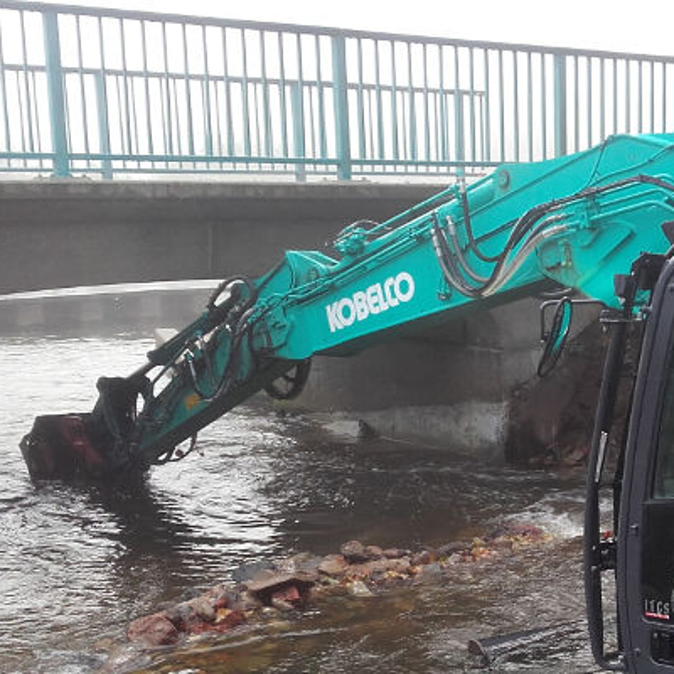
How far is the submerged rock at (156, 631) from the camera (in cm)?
502.3
